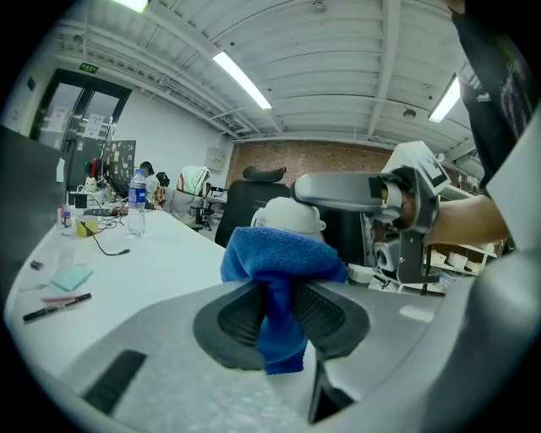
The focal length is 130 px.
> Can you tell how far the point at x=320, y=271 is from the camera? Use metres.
0.08
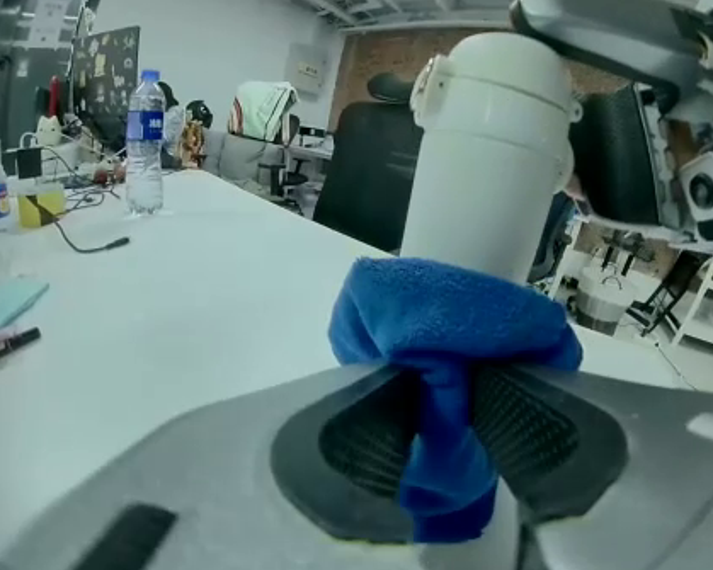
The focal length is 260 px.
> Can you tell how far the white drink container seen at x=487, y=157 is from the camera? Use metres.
0.07
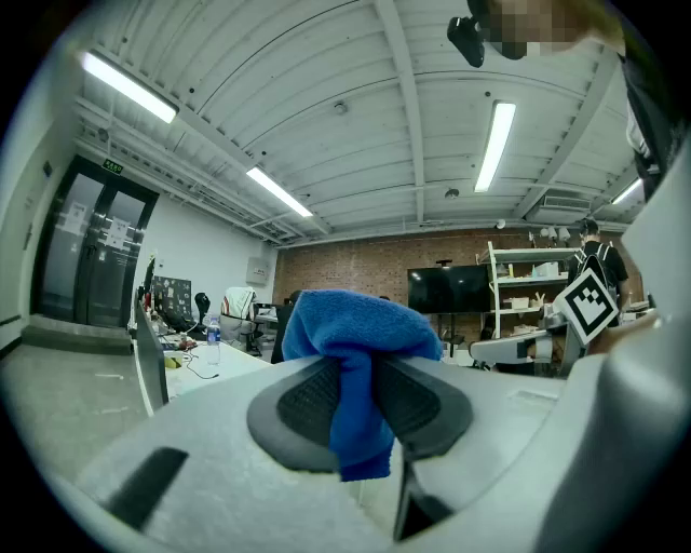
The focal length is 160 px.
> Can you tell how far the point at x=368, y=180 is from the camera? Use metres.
2.22
